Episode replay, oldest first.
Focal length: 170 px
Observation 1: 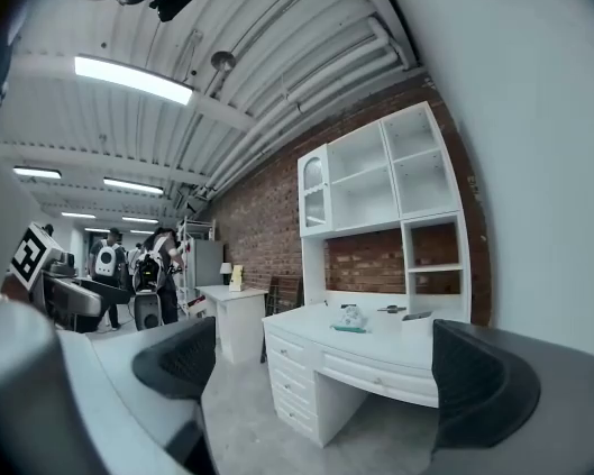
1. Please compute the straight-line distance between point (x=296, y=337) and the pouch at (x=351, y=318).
11.2 in.
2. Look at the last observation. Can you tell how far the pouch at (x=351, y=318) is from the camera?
29.2 in.
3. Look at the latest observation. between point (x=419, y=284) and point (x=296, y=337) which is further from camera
Point (x=419, y=284).
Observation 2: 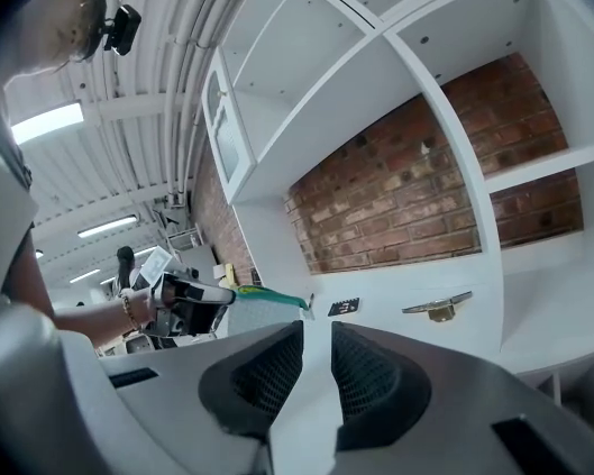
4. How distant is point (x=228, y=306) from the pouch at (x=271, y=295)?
2.9 in.
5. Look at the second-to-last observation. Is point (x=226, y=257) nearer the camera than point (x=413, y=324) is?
No.
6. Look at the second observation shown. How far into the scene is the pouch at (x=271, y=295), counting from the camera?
11.0 in.
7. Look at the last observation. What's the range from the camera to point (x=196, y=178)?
99.3 in.
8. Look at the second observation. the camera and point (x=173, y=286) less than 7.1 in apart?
No.
